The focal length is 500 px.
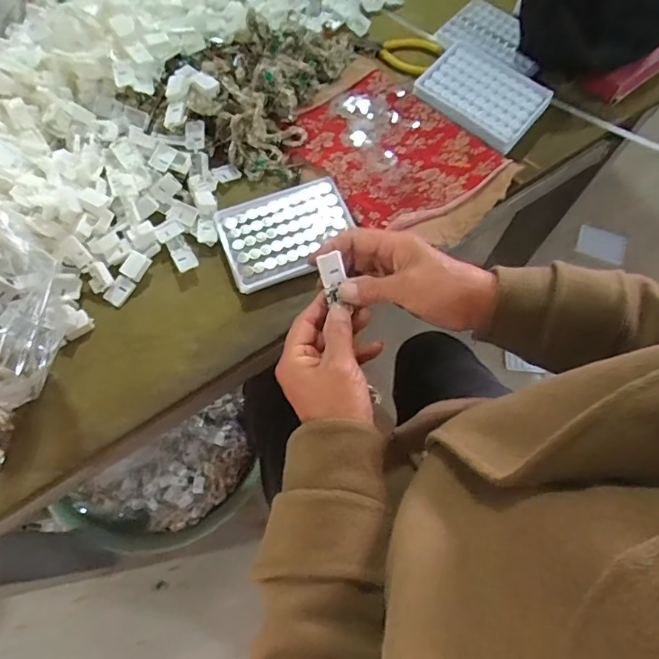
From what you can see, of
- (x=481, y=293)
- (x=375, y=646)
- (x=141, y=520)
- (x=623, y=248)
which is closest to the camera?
(x=375, y=646)

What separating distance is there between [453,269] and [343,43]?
36.7 centimetres

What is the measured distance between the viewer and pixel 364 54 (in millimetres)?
600

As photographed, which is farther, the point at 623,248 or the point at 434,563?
the point at 623,248

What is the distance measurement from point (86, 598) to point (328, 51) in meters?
1.05

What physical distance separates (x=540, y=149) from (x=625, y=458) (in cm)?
42.8

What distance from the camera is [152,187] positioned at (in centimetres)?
50.3

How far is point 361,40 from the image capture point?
1.991 feet

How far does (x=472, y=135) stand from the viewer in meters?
0.54

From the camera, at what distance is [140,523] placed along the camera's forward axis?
0.93m

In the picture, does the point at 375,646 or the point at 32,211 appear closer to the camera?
the point at 375,646

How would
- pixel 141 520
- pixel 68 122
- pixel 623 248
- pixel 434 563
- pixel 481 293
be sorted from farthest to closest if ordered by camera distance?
pixel 623 248, pixel 141 520, pixel 68 122, pixel 481 293, pixel 434 563

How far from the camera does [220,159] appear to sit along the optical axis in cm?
54.6

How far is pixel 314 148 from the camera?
535 mm

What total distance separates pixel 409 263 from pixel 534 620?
0.836 feet

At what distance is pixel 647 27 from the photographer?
0.59 meters

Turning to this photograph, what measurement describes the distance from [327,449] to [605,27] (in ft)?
1.90

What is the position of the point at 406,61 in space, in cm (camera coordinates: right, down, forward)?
(9.1, -31.7, 59.4)

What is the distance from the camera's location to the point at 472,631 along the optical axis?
0.741 feet

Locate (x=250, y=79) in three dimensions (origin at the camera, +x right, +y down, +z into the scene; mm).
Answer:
(-85, -268, 537)

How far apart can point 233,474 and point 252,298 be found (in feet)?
1.77

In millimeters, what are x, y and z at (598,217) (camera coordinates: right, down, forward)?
(672, -279, 1255)

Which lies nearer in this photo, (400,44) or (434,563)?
(434,563)
